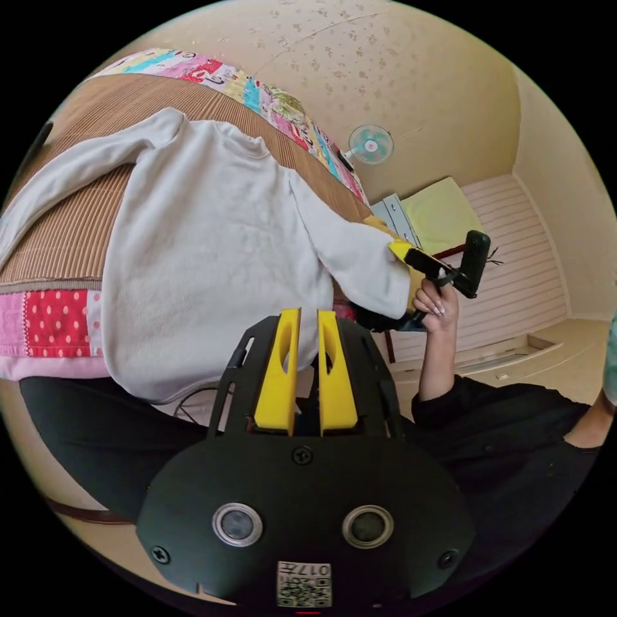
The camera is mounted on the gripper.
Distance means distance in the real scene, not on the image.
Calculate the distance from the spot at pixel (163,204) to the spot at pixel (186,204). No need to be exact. I'd say 0.06 metres.
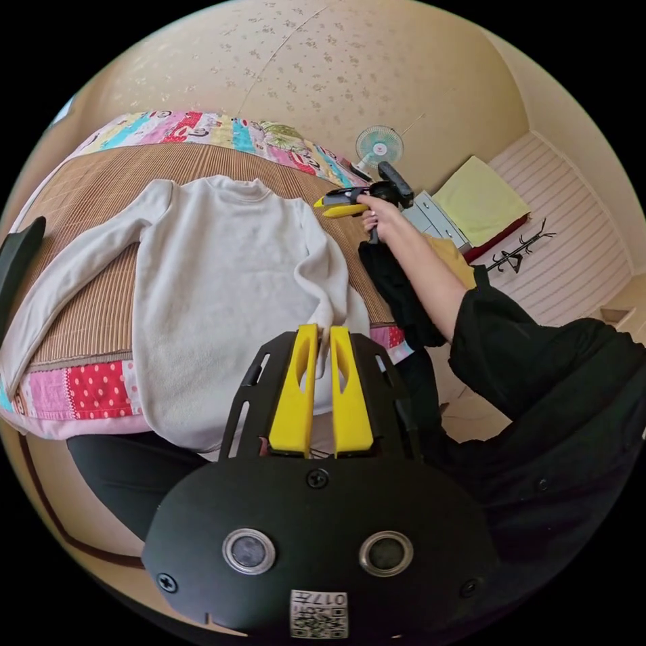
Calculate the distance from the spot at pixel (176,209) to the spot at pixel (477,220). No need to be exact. I'd say 3.23 metres.
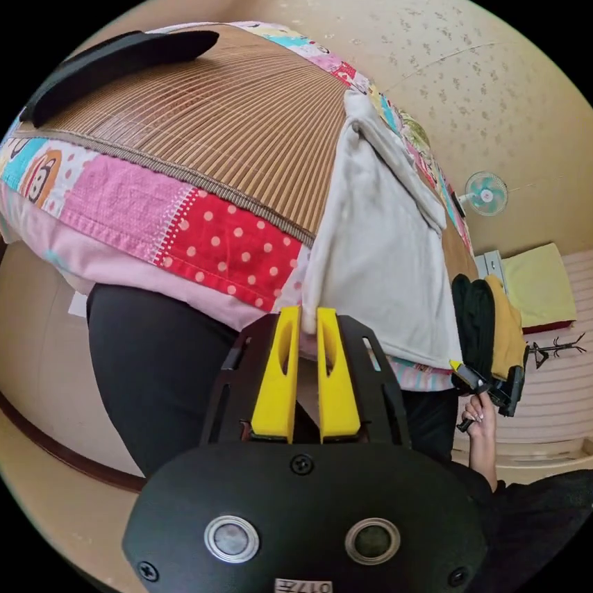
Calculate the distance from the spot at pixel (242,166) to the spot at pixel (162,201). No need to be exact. I'd say 0.12 metres.
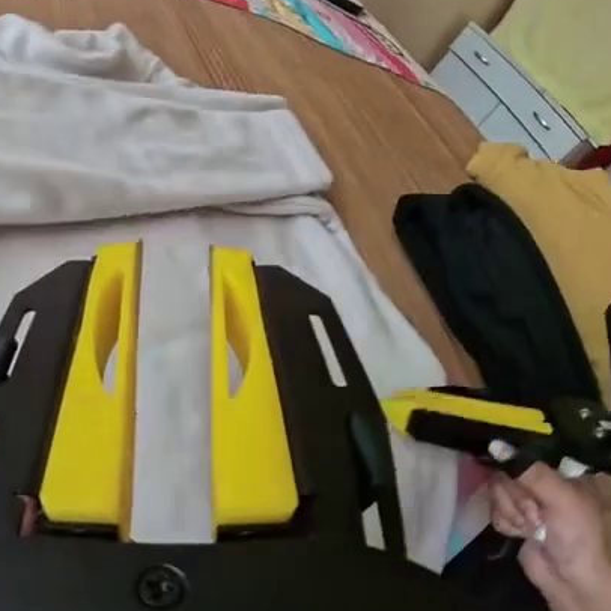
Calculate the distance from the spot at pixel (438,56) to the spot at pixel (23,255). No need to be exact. I'd say 3.17 metres.
